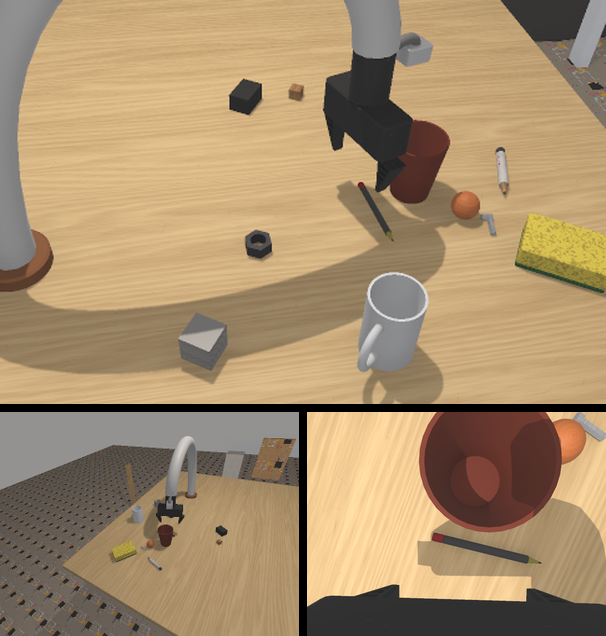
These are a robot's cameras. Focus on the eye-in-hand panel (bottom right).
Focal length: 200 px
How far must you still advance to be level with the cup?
Around 6.4 centimeters
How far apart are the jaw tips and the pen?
Around 7.0 centimeters
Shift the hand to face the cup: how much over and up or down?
Right by 2.8 centimeters, up by 10.7 centimeters
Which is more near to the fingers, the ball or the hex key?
The ball
